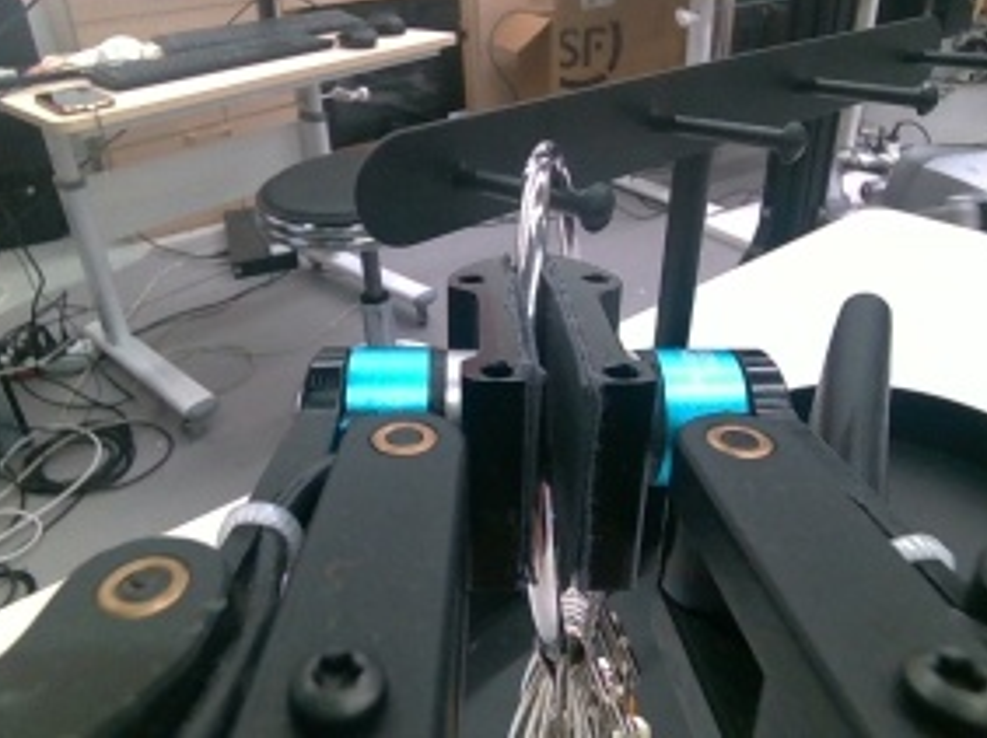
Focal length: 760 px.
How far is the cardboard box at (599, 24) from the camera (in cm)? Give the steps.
Actual size ~ 58.5 cm
Opposite edges: (496, 45), (674, 10)
Apparent size = sqrt((674 - 496)**2 + (45 - 10)**2) = 181 px
Depth = focal length * actual size / apparent size = 760 * 58.5 / 181 = 245.6 cm
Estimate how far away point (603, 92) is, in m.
0.191
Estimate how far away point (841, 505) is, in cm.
6.4
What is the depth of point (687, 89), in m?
0.208
